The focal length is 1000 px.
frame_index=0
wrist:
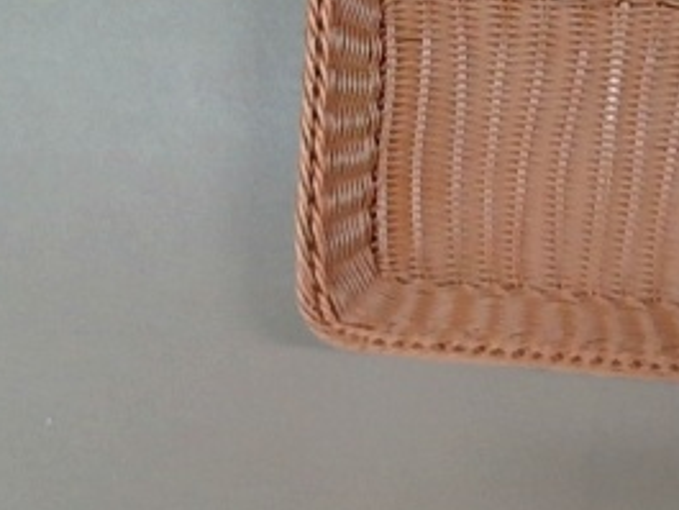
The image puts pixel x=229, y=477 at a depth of 0.644 m.
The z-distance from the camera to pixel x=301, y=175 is 0.554 m.
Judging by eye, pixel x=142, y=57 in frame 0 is 0.629 m from the camera.
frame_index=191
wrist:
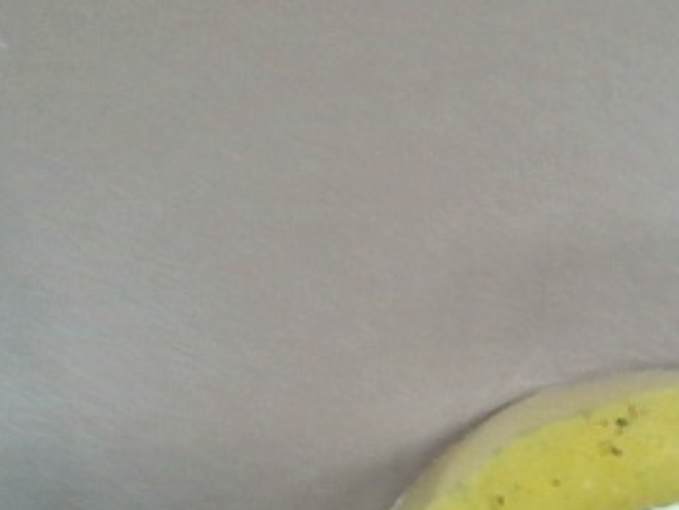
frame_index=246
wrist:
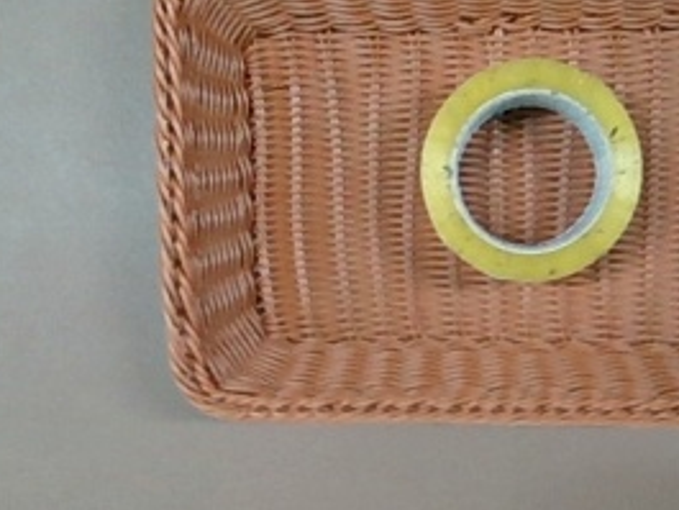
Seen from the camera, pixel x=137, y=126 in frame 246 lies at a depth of 0.592 m.
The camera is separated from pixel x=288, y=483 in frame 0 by 0.639 m.
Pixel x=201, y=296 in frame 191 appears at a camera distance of 0.179 m.
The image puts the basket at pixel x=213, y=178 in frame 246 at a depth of 0.548 m.
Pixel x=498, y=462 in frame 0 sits 0.619 m from the camera.
